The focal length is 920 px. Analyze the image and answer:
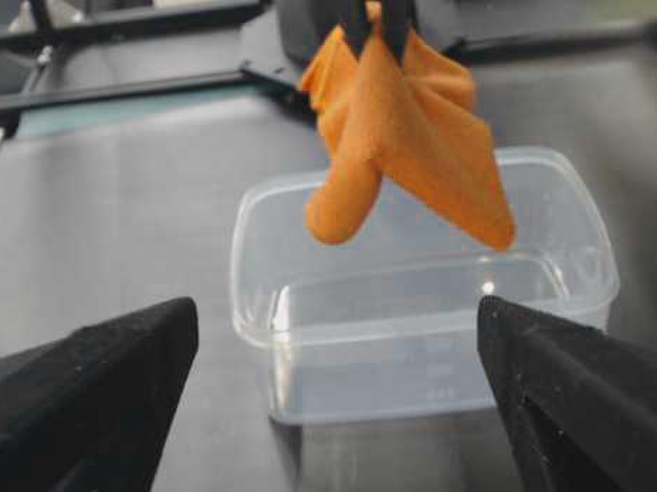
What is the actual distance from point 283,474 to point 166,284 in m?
0.18

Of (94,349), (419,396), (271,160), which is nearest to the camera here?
(94,349)

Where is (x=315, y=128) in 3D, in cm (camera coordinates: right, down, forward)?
(-1.0, -9.5, 74.9)

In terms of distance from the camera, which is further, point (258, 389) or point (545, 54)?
point (545, 54)

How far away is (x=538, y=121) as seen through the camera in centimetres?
72.1

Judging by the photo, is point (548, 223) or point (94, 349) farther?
point (548, 223)

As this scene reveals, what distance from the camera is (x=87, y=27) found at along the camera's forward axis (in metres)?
0.92

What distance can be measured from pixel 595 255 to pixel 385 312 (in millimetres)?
139

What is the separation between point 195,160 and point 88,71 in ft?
0.69

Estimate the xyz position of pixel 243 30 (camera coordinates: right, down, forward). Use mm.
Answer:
(-78, -199, 858)

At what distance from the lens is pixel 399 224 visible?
606mm

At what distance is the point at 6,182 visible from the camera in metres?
0.74

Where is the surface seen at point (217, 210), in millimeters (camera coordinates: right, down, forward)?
(-82, -26, 683)

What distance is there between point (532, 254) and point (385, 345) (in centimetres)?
17.2

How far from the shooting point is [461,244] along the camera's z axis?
609 millimetres

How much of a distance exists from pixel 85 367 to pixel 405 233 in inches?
19.90

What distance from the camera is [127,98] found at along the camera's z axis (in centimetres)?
81.8

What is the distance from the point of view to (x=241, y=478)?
49.9 centimetres

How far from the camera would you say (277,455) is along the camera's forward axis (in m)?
0.51

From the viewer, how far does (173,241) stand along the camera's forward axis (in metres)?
0.66

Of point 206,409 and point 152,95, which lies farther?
point 152,95

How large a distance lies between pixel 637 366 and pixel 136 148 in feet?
2.25

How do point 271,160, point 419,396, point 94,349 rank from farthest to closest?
point 271,160
point 419,396
point 94,349
